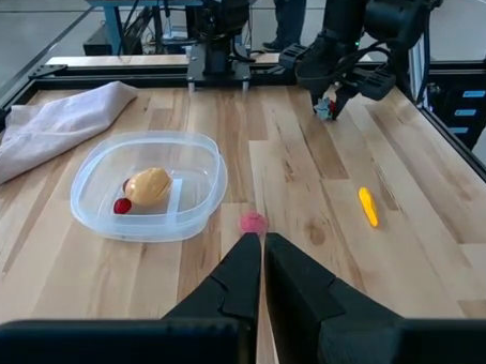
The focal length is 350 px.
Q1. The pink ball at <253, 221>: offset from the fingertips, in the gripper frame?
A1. right: 0.9 centimetres, down: 11.8 centimetres, forward: 27.6 centimetres

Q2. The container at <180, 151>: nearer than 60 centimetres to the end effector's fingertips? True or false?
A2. true

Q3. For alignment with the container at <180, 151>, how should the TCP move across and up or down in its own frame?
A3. left: 9.3 centimetres, down: 6.4 centimetres

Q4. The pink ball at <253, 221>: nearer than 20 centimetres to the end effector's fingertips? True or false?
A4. false

